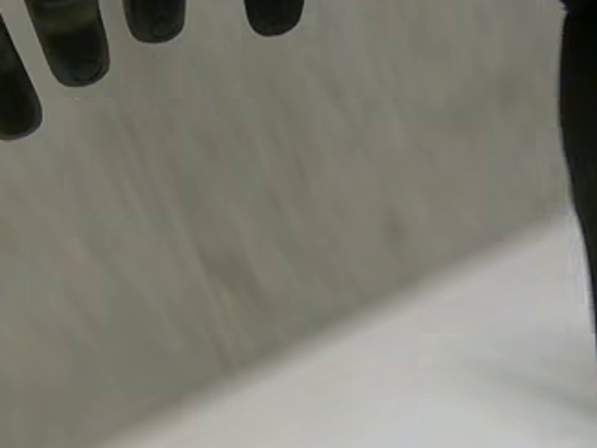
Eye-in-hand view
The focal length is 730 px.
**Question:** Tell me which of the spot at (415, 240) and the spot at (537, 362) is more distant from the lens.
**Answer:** The spot at (415, 240).

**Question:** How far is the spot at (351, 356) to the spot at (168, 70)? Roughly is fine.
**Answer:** 31cm.

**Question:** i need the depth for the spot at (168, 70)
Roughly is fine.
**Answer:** 67cm.

